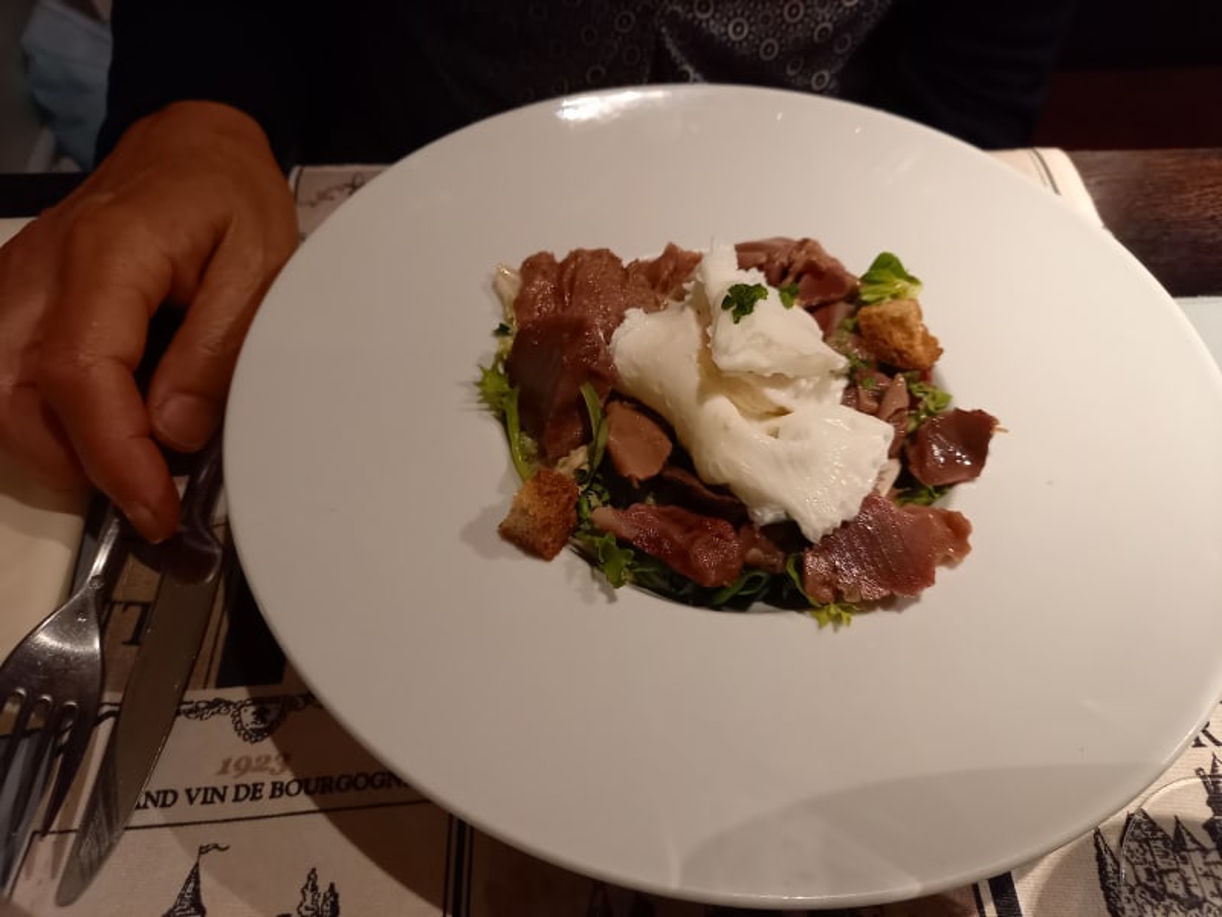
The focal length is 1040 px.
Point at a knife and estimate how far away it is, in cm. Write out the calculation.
Location: (151, 680)
Opposite edges: (74, 900), (216, 442)
Span in pixels = sqrt((216 - 74)^2 + (900 - 442)^2) = 480 px
Actual span: about 13.0 cm
Distance = focal length * actual span / span in pixels = 1040 * 13.0 / 480 = 28.2 cm
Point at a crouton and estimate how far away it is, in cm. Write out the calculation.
Location: (543, 514)
Opposite edges: (524, 550), (561, 474)
Span in pixels = sqrt((561 - 524)^2 + (550 - 474)^2) = 85 px
Actual span: about 2.3 cm
Distance = focal length * actual span / span in pixels = 1040 * 2.3 / 85 = 28.1 cm
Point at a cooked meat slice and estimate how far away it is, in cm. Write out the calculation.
Location: (885, 552)
Opposite edges: (802, 580), (970, 524)
Span in pixels = sqrt((970 - 802)^2 + (580 - 524)^2) = 177 px
Actual span: about 4.9 cm
Distance = focal length * actual span / span in pixels = 1040 * 4.9 / 177 = 28.8 cm
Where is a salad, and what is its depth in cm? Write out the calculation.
Location: (730, 425)
Opposite edges: (488, 366), (978, 476)
Span in pixels = sqrt((978 - 488)^2 + (476 - 366)^2) = 502 px
Actual span: about 15.1 cm
Distance = focal length * actual span / span in pixels = 1040 * 15.1 / 502 = 31.3 cm
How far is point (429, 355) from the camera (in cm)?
32.1
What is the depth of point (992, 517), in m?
0.300
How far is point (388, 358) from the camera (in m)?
0.315
